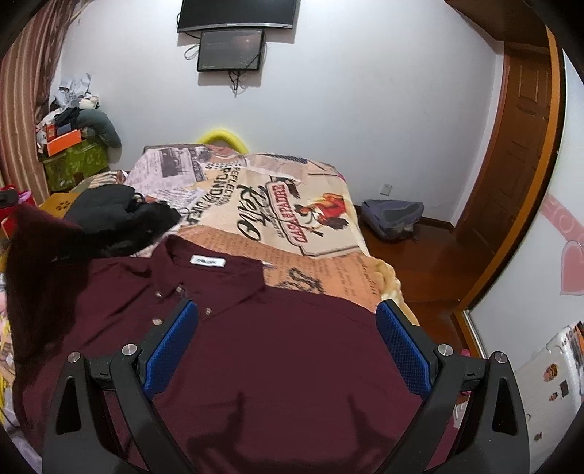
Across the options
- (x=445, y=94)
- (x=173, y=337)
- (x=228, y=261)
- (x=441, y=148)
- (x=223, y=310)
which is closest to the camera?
(x=173, y=337)

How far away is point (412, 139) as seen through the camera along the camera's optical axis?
1.351 metres

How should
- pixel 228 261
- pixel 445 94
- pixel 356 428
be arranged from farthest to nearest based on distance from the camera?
1. pixel 445 94
2. pixel 228 261
3. pixel 356 428

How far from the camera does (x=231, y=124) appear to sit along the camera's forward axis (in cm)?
132.5

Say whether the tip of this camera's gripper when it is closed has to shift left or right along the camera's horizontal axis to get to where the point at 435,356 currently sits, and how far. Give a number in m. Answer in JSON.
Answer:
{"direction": "right", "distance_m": 0.055}

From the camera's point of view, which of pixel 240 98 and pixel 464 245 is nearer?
pixel 240 98

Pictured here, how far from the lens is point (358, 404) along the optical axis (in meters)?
0.178

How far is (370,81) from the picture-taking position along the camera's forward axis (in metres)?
1.117

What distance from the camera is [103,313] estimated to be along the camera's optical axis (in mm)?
239

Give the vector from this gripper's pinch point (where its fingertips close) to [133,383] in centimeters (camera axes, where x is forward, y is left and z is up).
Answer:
(-8.0, 5.0, -0.9)

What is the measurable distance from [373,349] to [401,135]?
1.597 metres

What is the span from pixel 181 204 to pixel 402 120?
1.520 meters

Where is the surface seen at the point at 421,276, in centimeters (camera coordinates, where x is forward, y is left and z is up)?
(123.5, -87.1, -22.0)

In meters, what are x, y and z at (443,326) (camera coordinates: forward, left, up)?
(0.931, -0.856, -0.456)

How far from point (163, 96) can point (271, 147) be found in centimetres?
88.0

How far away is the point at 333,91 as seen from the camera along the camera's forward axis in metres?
1.187

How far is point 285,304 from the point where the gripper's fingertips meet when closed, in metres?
0.198

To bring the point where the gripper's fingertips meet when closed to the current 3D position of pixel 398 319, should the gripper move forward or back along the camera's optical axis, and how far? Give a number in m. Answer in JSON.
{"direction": "back", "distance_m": 0.040}

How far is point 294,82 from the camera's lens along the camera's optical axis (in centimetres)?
115.5

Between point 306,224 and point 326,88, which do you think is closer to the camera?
point 306,224

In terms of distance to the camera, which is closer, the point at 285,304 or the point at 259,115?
the point at 285,304

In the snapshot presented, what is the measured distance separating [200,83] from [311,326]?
60.60 inches

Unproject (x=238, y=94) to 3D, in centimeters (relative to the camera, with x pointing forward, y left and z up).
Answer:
(119.7, 29.5, 94.5)

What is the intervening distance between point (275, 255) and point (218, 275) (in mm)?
139

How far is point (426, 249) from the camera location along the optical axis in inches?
58.15

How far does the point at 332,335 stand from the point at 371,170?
1.541 meters

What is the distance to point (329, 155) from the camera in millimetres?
1470
